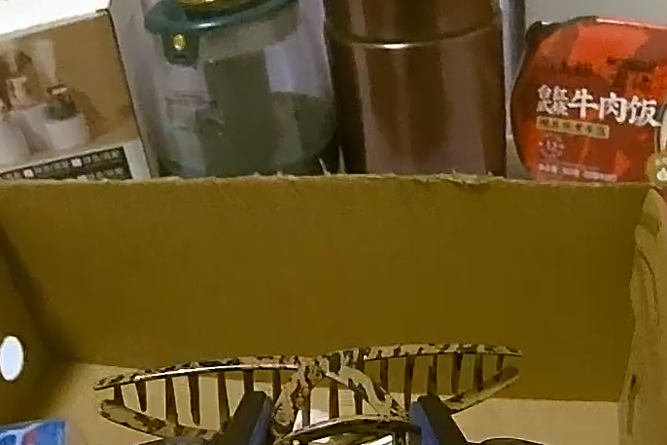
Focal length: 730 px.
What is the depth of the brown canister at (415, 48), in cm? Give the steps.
True size ~ 10.7 cm
Endpoints: (329, 57), (502, 39)
Size in the image = sqrt((502 - 329)**2 + (57 - 39)**2) = 174 px
Depth = focal length * true size / size in the image = 730 * 10.7 / 174 = 44.9 cm
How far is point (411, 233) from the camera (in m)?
0.30
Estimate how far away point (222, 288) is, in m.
0.35
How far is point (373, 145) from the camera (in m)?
0.46
